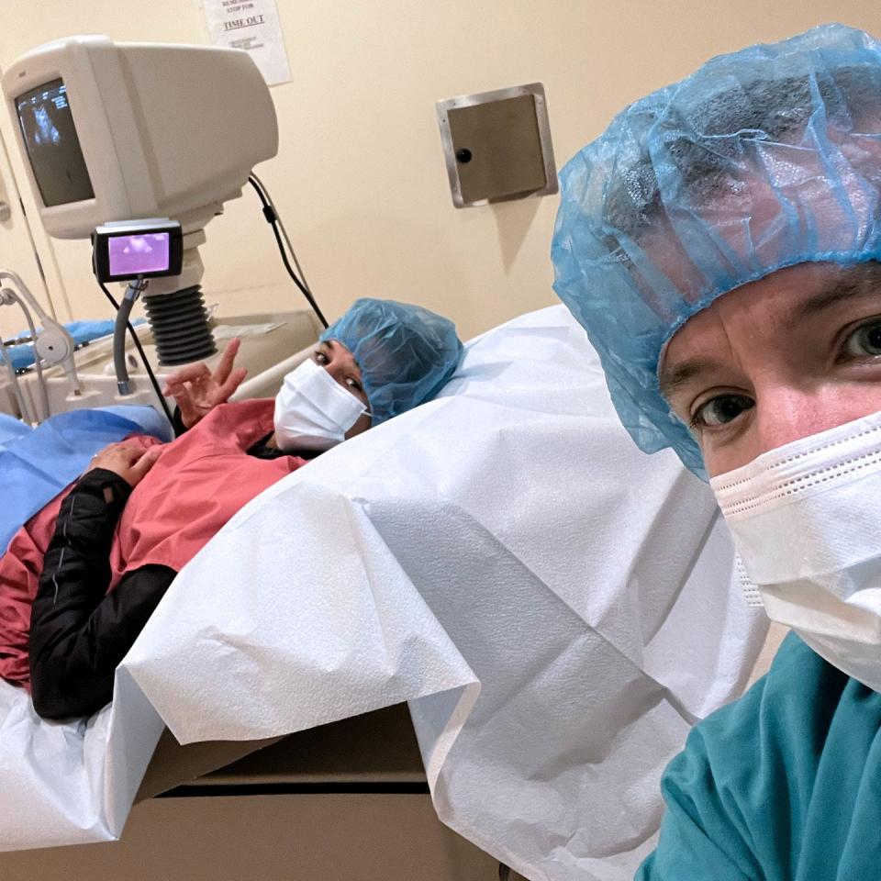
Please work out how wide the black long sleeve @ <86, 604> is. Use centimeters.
approximately 15.6 cm
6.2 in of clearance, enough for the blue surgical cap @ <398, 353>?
no
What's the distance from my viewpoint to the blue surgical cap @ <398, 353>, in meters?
approximately 2.163 m
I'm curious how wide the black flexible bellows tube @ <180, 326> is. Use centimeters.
approximately 12.1 cm
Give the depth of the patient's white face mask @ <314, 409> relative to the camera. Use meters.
approximately 2.134 m
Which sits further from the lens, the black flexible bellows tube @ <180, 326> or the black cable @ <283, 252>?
the black cable
